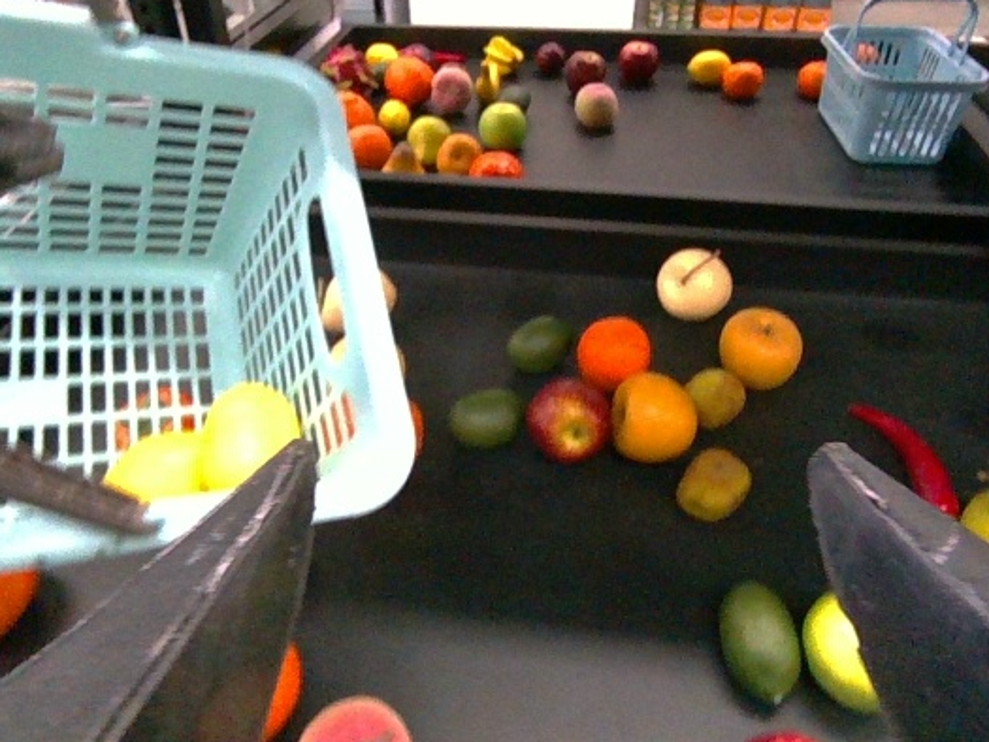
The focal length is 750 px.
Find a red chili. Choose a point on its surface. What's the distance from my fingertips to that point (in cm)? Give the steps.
Where the fingertips would meet: pixel (556, 469), depth ≈ 10.0 cm
Red chili: pixel (907, 447), depth ≈ 73.7 cm
Ahead = object depth - fingertip depth = 73.7 - 10.0 = 63.7 cm
Right of the fingertips ≈ 39.7 cm
Down from the fingertips ≈ 12.2 cm
Distance = sqrt(ahead^2 + right^2 + down^2) = sqrt(63.7^2 + 39.7^2 + 12.2^2) = 76.0 cm
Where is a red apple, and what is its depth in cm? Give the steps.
Position in the image: (567, 419)
Opposite edges: (545, 388), (597, 453)
Size in pixels = sqrt((597 - 545)^2 + (453 - 388)^2) = 83 px
Physical size ≈ 7.8 cm
Depth = focal length * physical size / size in pixels = 750 * 7.8 / 83 = 70.5 cm
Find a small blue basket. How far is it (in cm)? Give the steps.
Position in the image: (903, 87)
Opposite edges: (826, 77), (988, 81)
Size in pixels = sqrt((988 - 826)^2 + (81 - 77)^2) = 162 px
Physical size ≈ 27.8 cm
Depth = focal length * physical size / size in pixels = 750 * 27.8 / 162 = 128.7 cm
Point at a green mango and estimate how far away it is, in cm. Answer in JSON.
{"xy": [762, 641], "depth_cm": 54.5}
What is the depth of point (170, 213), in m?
0.526
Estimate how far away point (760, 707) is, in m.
0.548
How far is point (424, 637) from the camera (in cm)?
59.1
